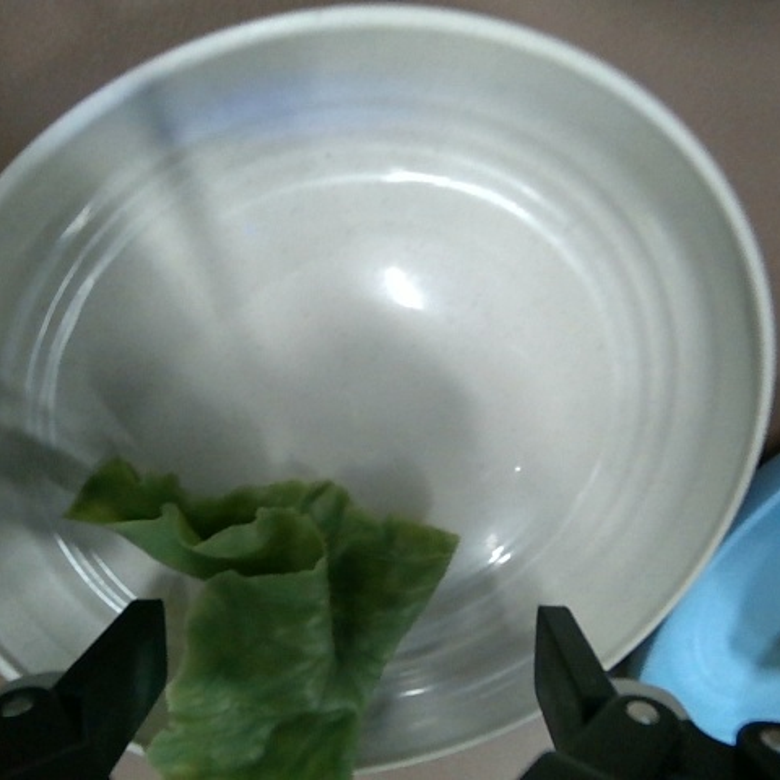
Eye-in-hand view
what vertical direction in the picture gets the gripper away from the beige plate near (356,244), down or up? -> Down
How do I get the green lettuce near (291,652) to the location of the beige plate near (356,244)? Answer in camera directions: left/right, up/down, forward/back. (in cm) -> 1.8 cm to the right, 10.0 cm up, 1.8 cm back
